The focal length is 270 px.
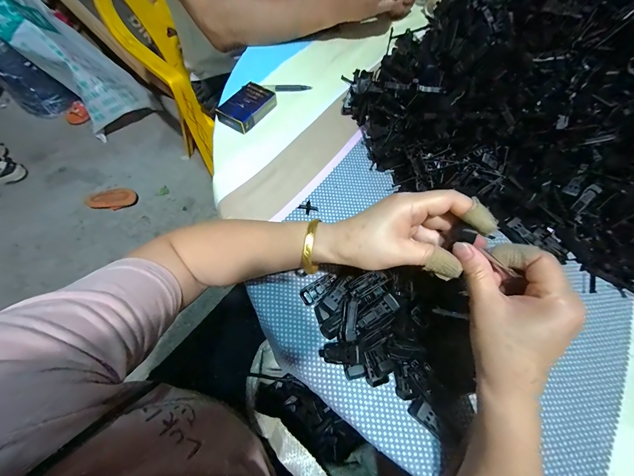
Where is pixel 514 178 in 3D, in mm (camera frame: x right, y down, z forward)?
(262, -78, 362)

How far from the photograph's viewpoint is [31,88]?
1519 mm

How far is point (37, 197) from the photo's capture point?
1.433 m

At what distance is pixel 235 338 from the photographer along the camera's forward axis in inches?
22.89

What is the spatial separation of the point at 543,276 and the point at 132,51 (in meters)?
1.228

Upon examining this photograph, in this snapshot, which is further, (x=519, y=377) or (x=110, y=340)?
(x=110, y=340)

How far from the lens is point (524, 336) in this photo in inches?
7.12

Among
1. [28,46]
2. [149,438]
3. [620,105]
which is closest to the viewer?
[149,438]

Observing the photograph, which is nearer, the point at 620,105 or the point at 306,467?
the point at 620,105

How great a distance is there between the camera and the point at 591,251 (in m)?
0.354

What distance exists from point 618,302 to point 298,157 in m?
0.466

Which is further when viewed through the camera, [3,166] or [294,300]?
[3,166]

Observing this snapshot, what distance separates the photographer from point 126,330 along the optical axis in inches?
8.56

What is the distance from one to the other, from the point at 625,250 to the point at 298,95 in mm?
518

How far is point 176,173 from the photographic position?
147.4 centimetres

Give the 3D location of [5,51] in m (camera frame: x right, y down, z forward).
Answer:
(-1.521, -0.908, 1.329)

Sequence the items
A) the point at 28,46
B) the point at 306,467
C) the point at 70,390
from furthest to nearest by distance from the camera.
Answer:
the point at 28,46
the point at 306,467
the point at 70,390

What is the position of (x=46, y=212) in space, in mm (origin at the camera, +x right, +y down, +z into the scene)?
(-1390, -129, 1399)

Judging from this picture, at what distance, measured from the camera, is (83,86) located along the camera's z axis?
1.317 metres

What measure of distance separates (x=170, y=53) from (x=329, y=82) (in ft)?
3.236

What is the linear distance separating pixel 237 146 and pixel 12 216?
1699 millimetres

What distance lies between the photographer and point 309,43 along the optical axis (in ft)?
1.840

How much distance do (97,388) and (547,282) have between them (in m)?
0.315
